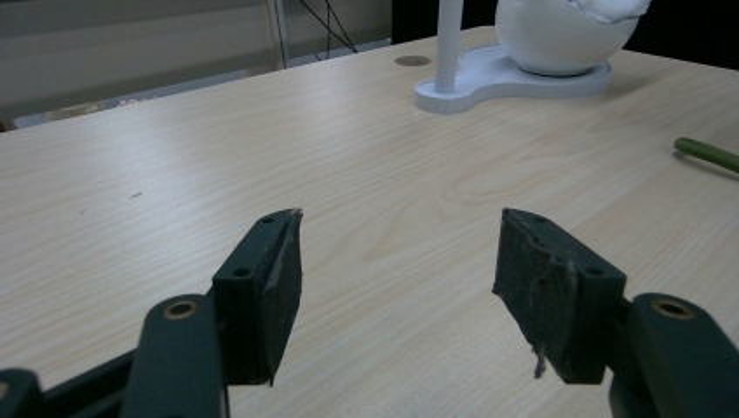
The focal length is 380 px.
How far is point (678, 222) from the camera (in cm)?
22.3
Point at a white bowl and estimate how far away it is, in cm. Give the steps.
Position in the image: (555, 42)
Edges: (499, 38), (628, 38)
Apparent size = 628 − 499 = 129 px
True size ≈ 12.1 cm
Distance from the camera = focal length × true size ÷ apparent size = 380 × 12.1 ÷ 129 = 35.6 cm
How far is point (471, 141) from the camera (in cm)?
31.5
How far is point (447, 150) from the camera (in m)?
0.305
